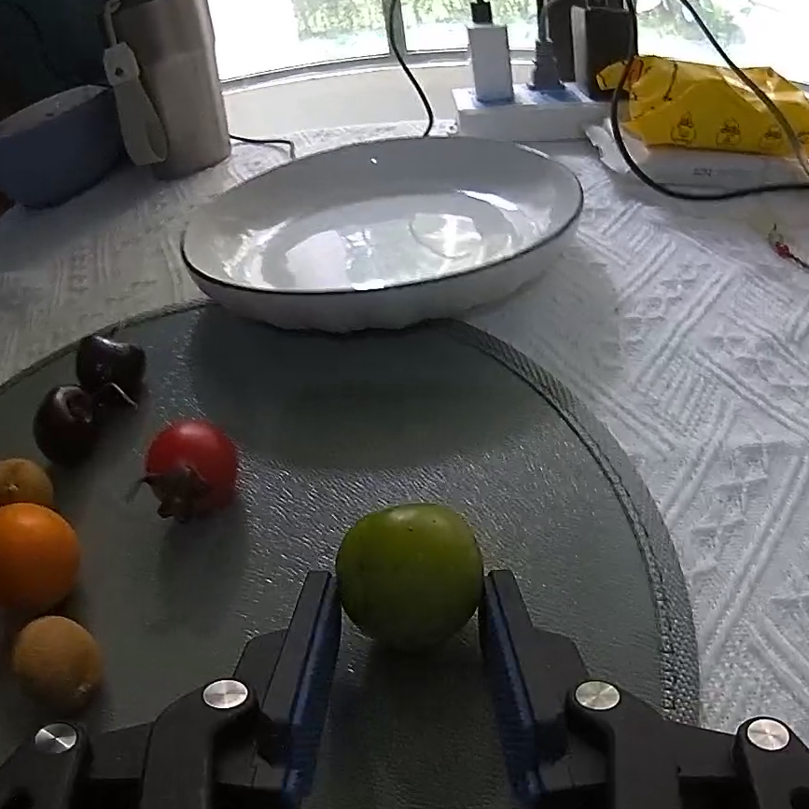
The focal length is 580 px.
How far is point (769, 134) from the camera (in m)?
0.250
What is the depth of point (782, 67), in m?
1.376
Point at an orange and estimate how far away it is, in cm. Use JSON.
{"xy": [23, 543], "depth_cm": 12.9}
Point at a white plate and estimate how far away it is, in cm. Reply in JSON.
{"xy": [402, 231], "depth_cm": 26.0}
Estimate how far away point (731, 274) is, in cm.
21.9
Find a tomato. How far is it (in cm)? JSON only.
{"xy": [189, 459], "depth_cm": 15.0}
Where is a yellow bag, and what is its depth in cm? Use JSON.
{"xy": [697, 105], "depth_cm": 25.0}
